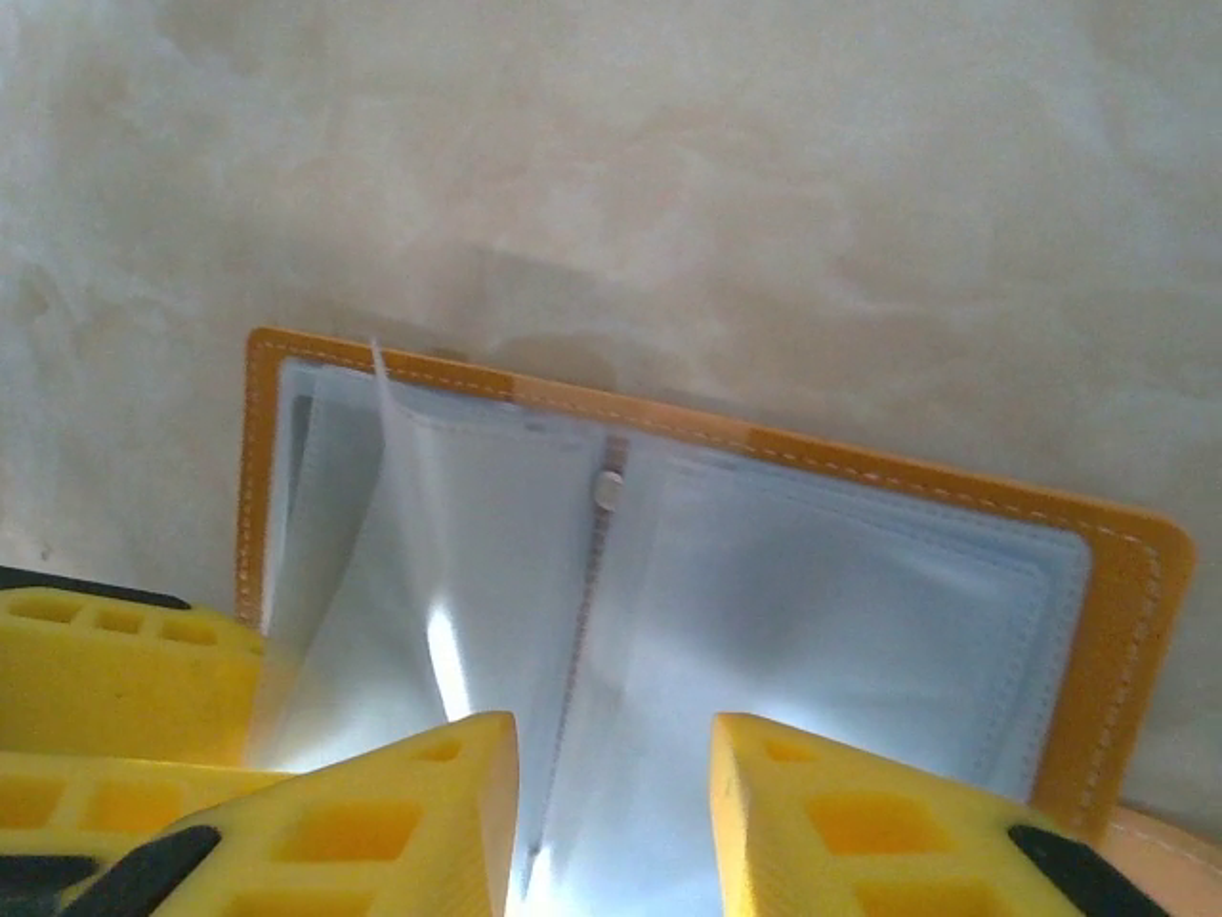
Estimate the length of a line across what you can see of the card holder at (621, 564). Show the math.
True size ≈ 15.9 cm
Opposite edges: (237, 581), (1123, 762)
Apparent size = √((1123 − 237)² + (762 − 581)²) = 904 px
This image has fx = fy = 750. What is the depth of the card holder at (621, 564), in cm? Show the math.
Distance = focal length × true size ÷ apparent size = 750 × 15.9 ÷ 904 = 13.2 cm
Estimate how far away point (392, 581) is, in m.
0.137
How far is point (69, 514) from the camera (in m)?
0.196
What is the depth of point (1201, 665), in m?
0.097
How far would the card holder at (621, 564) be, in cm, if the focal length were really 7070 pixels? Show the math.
Distance = focal length × true size ÷ apparent size = 7070 × 15.9 ÷ 904 = 124.4 cm
